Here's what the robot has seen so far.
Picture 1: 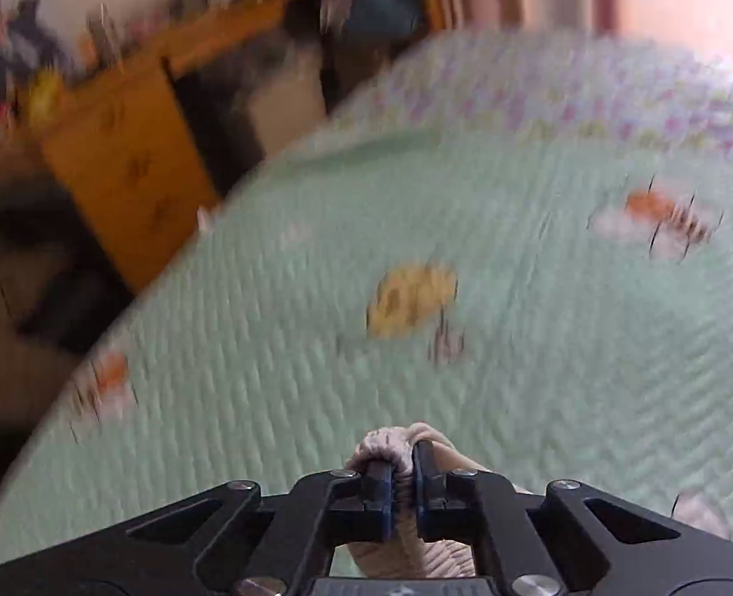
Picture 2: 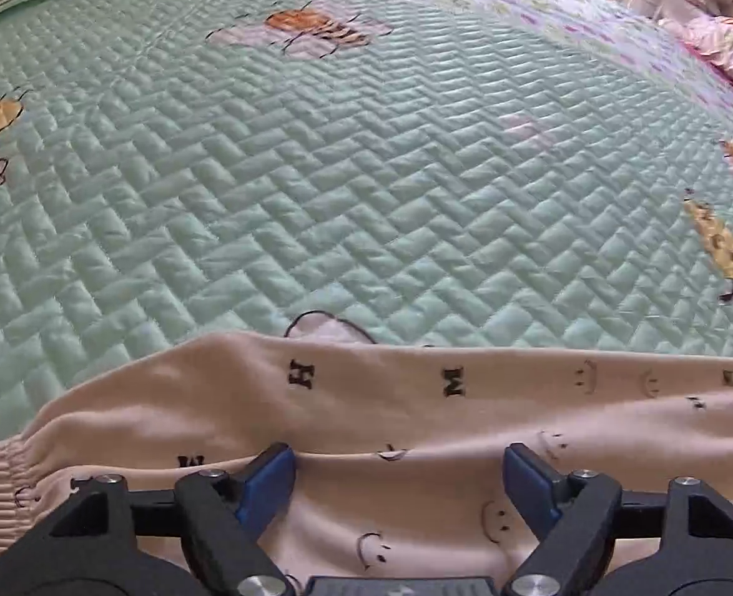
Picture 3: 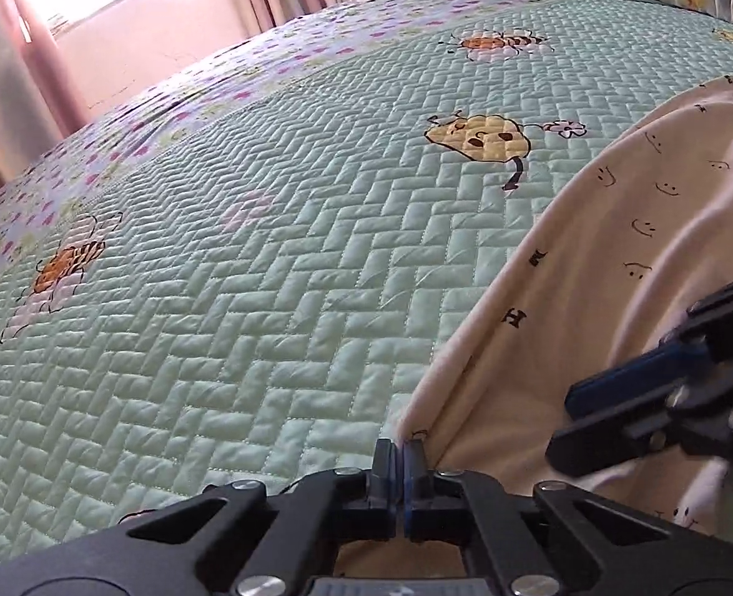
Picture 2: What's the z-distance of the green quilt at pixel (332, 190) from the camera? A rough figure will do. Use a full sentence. The green quilt at pixel (332, 190) has a depth from the camera of 25 centimeters.
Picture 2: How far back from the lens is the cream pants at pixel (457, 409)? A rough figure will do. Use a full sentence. Along the camera's viewing axis, the cream pants at pixel (457, 409) are 16 centimeters out.
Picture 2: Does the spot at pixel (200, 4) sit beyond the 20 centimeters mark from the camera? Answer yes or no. yes
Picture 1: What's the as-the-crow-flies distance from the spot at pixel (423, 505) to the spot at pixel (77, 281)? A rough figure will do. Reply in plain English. Straight-line distance, the spot at pixel (423, 505) to the spot at pixel (77, 281): 105 centimeters.
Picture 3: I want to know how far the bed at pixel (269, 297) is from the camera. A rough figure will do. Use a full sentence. The camera depth at the bed at pixel (269, 297) is 26 centimeters.
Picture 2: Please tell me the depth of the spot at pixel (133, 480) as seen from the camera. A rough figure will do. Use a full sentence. Seen from the camera, the spot at pixel (133, 480) lies at a depth of 12 centimeters.
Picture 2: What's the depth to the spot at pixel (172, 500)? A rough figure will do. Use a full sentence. The spot at pixel (172, 500) lies at roughly 9 centimeters from the camera.
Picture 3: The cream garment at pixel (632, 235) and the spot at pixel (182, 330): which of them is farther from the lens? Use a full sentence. Between the cream garment at pixel (632, 235) and the spot at pixel (182, 330), the one lying at greater depth is the spot at pixel (182, 330).
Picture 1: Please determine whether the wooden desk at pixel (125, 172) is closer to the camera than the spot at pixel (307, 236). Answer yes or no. no
